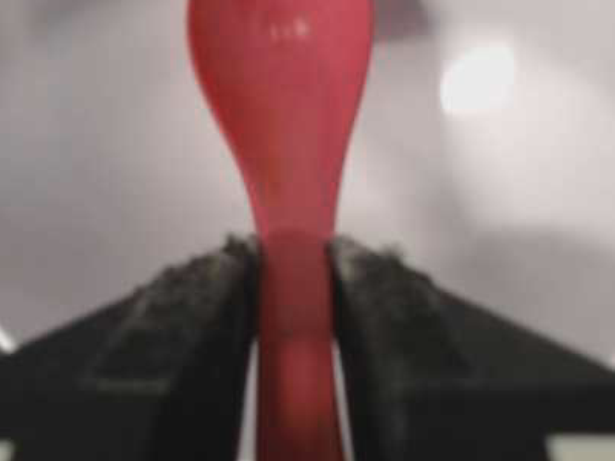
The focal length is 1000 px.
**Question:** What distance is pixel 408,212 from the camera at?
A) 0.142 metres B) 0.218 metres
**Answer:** B) 0.218 metres

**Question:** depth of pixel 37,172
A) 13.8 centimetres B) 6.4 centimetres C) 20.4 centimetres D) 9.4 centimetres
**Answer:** C) 20.4 centimetres

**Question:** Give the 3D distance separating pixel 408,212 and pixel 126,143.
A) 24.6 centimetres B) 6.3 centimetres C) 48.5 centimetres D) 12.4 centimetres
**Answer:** B) 6.3 centimetres

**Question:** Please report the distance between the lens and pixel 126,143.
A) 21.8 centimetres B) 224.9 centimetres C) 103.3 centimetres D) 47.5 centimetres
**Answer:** A) 21.8 centimetres

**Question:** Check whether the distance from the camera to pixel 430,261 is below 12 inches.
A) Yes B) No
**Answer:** A) Yes

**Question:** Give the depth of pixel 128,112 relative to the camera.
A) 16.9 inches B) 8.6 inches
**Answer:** B) 8.6 inches

